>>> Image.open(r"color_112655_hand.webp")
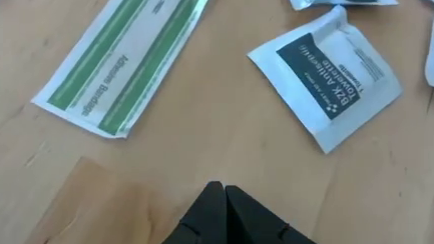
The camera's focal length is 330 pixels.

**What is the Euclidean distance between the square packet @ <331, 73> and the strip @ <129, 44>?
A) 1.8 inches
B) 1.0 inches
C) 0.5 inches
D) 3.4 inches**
D

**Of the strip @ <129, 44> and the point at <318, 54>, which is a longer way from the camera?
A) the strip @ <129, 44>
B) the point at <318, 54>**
B

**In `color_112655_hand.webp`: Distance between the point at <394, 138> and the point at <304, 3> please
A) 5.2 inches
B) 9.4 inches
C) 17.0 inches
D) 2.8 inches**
D

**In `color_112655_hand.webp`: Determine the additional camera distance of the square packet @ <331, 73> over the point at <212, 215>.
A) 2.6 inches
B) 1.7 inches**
A

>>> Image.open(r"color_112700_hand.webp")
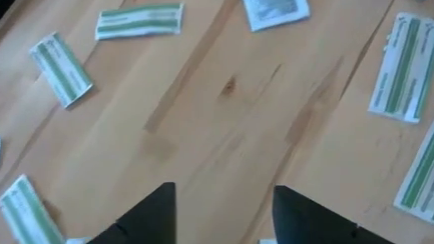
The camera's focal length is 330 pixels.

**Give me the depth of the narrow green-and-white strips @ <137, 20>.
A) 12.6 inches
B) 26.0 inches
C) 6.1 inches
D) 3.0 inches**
A

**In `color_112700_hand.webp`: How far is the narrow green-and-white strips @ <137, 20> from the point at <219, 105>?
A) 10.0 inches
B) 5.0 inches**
B

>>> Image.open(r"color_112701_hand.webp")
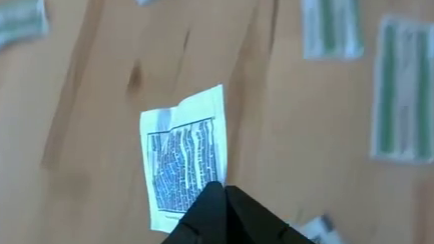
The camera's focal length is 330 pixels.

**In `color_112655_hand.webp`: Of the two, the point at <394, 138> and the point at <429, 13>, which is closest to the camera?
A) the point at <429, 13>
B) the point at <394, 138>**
B

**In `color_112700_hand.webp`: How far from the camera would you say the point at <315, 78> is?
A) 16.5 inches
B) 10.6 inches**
B

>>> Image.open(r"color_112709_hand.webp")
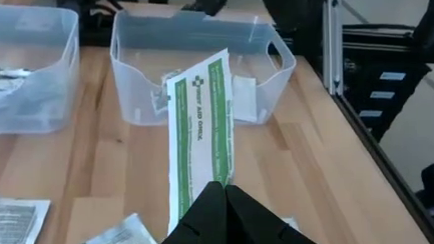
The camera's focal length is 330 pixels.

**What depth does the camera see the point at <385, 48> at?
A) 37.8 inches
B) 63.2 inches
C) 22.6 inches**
C

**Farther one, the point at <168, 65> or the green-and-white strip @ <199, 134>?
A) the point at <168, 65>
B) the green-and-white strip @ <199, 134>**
A

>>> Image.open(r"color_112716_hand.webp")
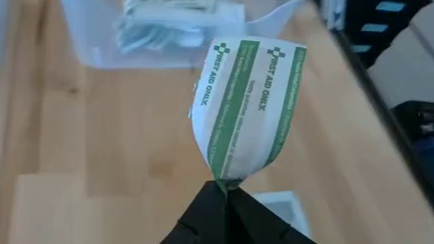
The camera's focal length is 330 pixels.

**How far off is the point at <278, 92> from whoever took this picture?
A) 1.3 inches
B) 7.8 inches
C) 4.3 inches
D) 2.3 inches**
C

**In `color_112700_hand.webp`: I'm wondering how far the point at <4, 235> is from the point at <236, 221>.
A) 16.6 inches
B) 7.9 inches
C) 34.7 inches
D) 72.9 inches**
B

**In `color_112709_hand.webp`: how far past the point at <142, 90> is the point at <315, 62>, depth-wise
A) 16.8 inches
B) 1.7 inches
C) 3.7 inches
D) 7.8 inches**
D

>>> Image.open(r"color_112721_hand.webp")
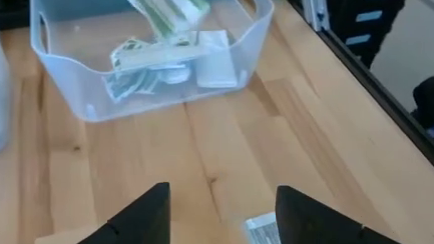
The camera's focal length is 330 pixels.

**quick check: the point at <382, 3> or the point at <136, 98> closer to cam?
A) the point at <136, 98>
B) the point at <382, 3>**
A

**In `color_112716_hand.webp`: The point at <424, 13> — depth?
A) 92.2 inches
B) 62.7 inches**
A

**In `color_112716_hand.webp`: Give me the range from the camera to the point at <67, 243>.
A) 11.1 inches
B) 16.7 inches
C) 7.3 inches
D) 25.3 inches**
C

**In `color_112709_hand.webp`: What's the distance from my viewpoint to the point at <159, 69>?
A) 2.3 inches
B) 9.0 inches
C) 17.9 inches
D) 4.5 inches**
C

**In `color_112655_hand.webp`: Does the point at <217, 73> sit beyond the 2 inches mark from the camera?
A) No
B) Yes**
B

